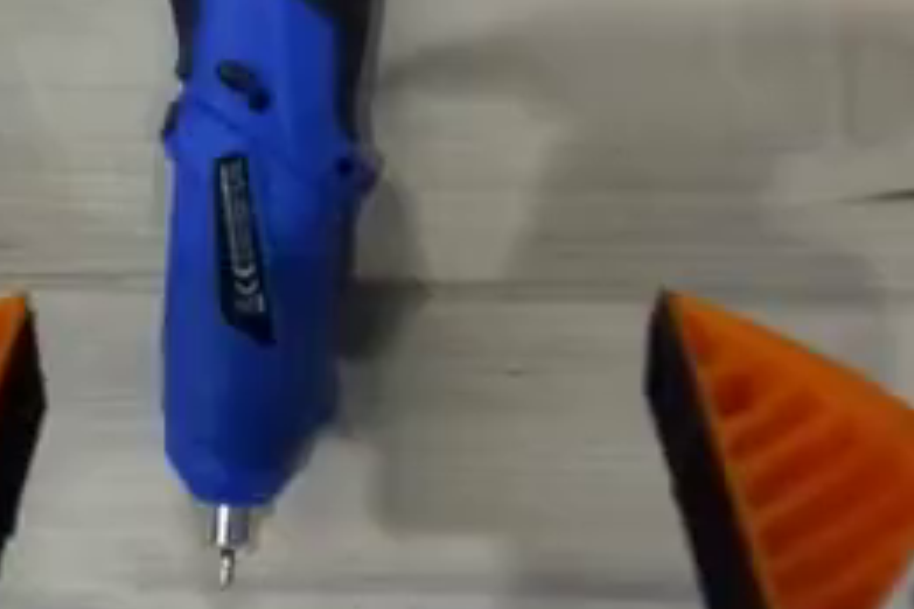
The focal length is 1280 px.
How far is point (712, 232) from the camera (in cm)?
37.0
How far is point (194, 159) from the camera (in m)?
0.338
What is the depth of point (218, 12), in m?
0.338
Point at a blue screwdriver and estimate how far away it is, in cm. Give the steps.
Location: (271, 110)
Edges: (169, 163), (375, 167)
Apparent size = √((375 − 169)² + (167 − 163)²) = 206 px
Real size ≈ 5.6 cm
Depth = focal length × real size ÷ apparent size = 1280 × 5.6 ÷ 206 = 34.8 cm
